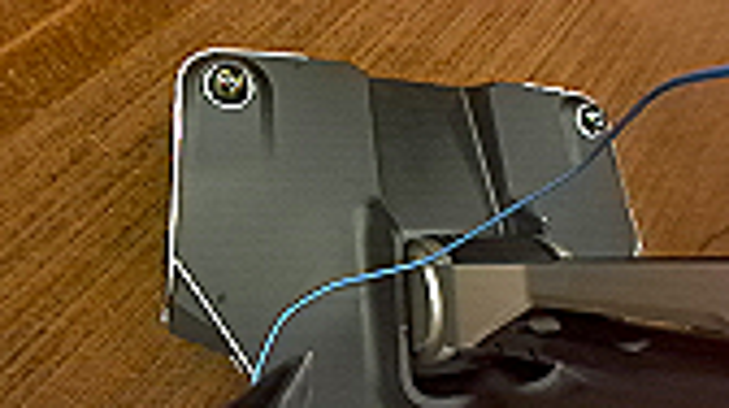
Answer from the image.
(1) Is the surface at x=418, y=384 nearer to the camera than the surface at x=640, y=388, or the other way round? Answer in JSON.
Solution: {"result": "surface at x=640, y=388"}
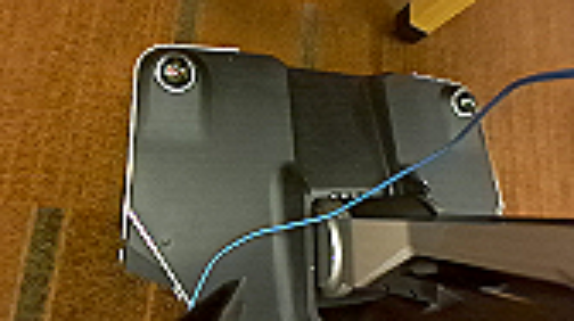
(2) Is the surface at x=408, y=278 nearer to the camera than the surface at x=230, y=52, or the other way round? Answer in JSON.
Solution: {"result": "surface at x=408, y=278"}
